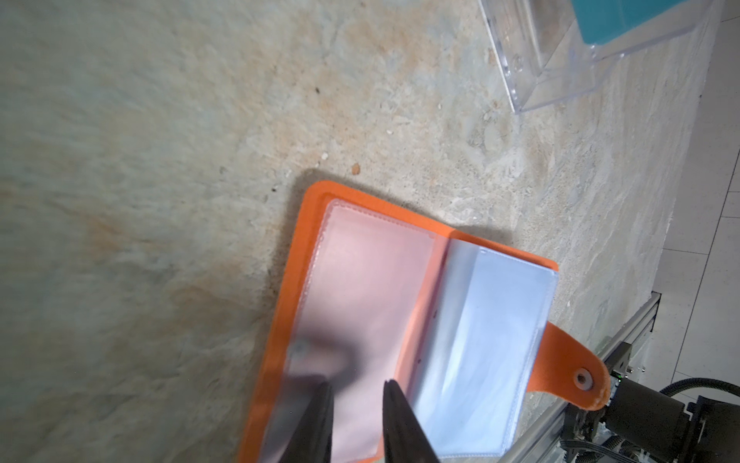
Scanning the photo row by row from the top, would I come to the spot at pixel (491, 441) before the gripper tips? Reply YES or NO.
NO.
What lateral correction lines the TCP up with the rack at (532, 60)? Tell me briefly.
Estimate: 9.4 cm right.
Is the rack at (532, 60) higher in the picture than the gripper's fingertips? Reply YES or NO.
YES.
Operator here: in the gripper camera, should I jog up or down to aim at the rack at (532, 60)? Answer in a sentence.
The gripper should go up.
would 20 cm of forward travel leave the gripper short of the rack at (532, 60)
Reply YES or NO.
NO
